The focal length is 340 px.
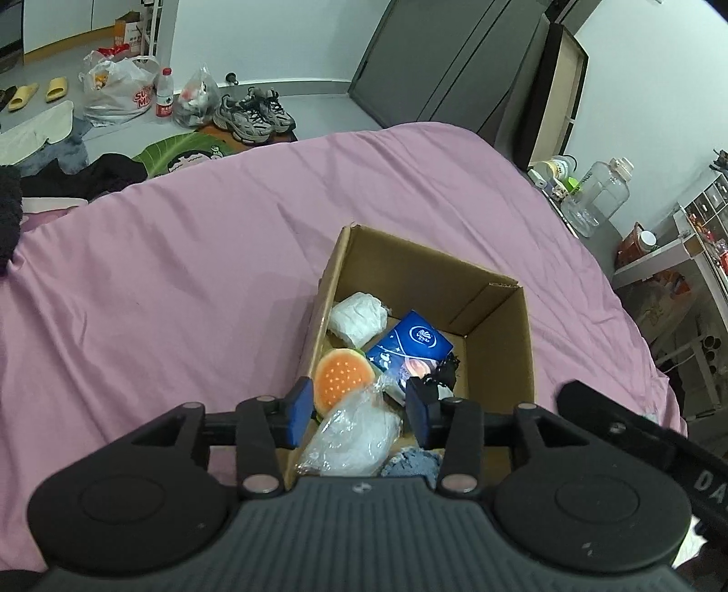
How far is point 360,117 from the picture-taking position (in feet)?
4.536

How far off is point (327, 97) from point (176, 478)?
167.1 cm

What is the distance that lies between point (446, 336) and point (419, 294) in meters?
0.061

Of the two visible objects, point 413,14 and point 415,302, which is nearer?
point 415,302

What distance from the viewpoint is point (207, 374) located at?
0.752 ft

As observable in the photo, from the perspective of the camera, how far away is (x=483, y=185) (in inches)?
19.74

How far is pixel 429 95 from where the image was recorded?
1.174 metres

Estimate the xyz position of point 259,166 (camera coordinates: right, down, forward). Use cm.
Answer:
(-11.5, -15.6, 35.0)

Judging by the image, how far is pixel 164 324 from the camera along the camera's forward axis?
23.5cm

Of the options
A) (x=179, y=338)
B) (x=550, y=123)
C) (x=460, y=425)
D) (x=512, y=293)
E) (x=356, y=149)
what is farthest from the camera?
(x=550, y=123)

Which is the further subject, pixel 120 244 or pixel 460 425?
pixel 120 244

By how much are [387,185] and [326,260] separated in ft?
0.522

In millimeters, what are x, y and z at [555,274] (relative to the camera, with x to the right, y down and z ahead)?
(305, -45, 466)

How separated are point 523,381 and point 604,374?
0.290 m

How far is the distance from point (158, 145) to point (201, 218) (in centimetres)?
87.9

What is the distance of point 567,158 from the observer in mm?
803

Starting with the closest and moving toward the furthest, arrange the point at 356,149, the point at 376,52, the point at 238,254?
the point at 238,254 < the point at 356,149 < the point at 376,52

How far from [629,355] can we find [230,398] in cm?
59.6

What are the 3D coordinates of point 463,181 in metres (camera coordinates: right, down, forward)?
(0.160, -0.188, 0.484)

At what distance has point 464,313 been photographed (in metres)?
0.292

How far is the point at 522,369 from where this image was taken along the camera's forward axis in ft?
0.736

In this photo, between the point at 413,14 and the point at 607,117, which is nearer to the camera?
the point at 607,117

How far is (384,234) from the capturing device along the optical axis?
0.787 feet
